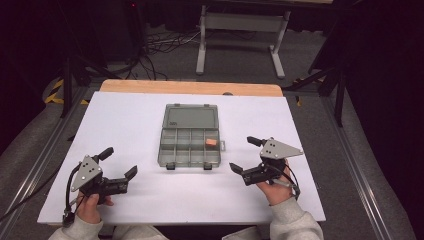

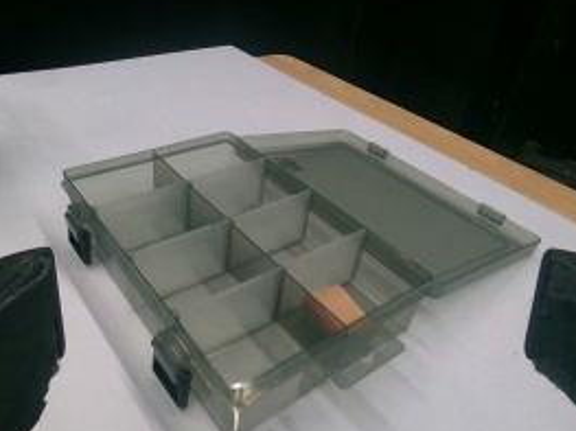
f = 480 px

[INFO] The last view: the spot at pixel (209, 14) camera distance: 106.9 cm
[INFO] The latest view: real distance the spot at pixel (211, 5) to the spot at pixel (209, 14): 1.9 cm
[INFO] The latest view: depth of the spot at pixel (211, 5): 106.5 cm
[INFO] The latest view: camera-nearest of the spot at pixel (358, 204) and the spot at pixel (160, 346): the spot at pixel (160, 346)
